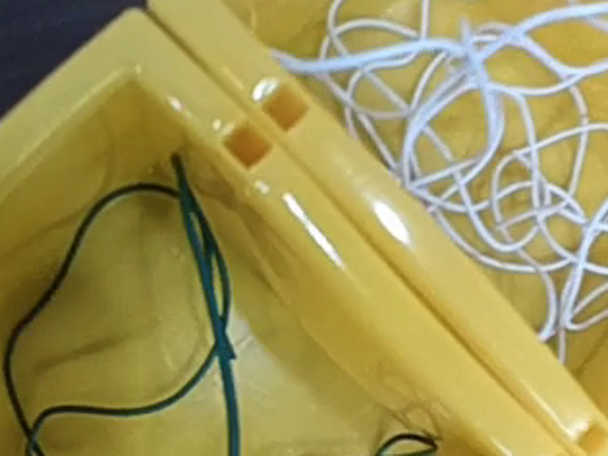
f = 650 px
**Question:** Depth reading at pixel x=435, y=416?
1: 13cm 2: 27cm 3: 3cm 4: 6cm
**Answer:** 1

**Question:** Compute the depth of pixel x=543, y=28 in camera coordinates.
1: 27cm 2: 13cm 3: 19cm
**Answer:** 3

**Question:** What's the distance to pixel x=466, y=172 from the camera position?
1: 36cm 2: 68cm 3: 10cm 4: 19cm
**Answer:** 4

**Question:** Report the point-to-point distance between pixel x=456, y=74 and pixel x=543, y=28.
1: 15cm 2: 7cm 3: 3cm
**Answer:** 3

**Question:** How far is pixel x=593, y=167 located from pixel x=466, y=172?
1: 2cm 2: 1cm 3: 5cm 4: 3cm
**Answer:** 3

